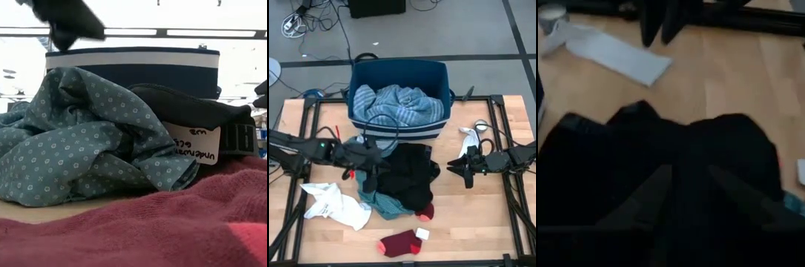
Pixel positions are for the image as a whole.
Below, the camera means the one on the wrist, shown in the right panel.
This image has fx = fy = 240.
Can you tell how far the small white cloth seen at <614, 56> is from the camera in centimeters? Approx. 47.9 cm.
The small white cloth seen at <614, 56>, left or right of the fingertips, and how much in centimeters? 11.9 cm to the left.
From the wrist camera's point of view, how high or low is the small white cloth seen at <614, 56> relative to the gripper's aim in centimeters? 4.0 cm up.
